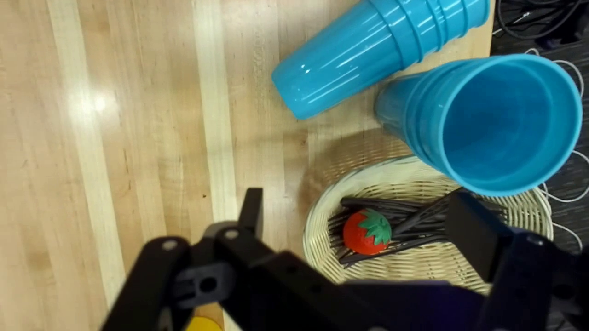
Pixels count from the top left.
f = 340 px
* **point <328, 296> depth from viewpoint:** 80 mm
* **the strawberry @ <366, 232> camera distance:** 320 mm
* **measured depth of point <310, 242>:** 342 mm
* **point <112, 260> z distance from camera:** 382 mm
